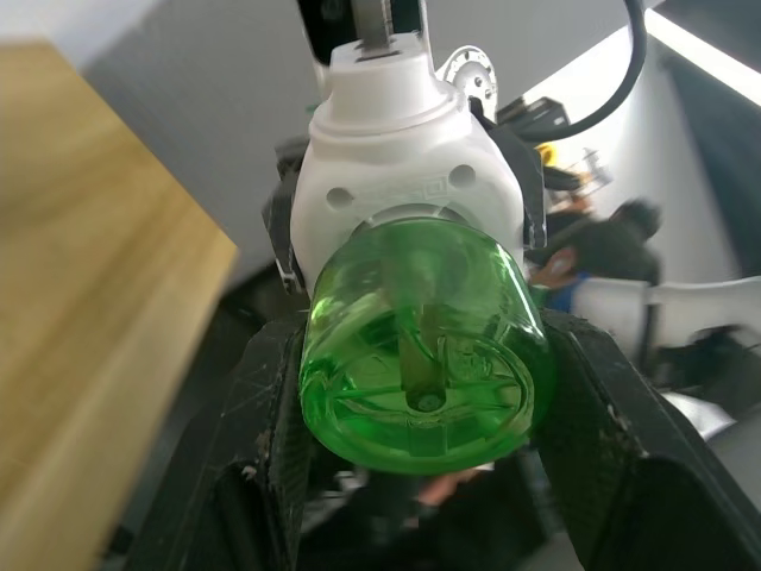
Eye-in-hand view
The green bottle measures 4 centimetres across.
The green bottle appears at a camera distance of 7 centimetres.
